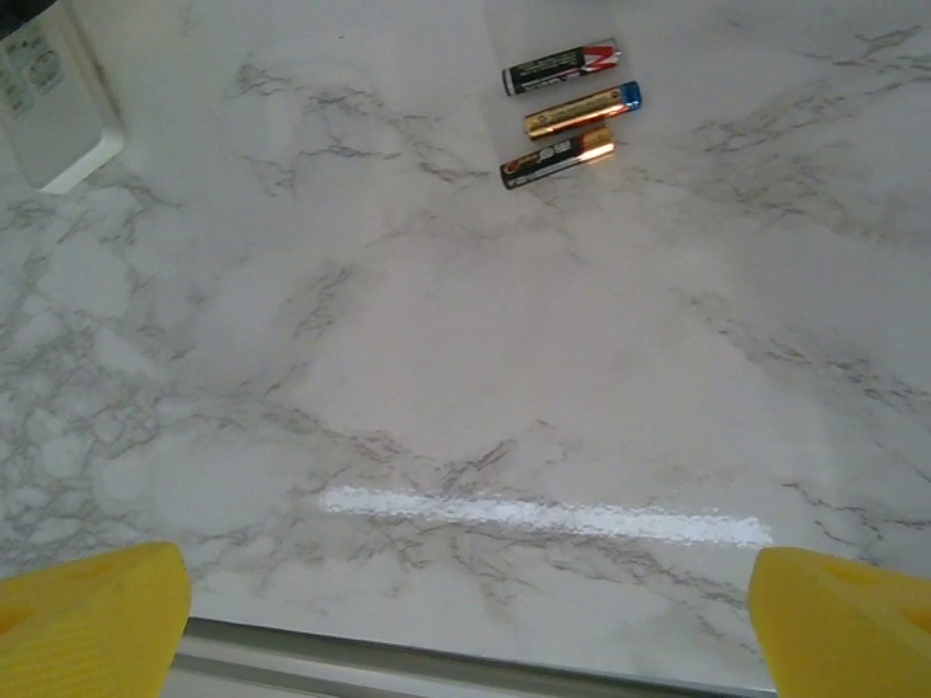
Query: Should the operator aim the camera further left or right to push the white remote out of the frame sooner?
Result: right
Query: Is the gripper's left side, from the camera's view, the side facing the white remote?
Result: yes
